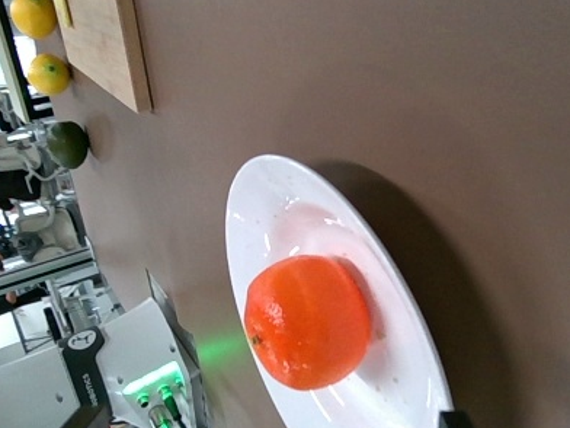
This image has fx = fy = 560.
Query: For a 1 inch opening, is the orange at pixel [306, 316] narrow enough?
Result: no
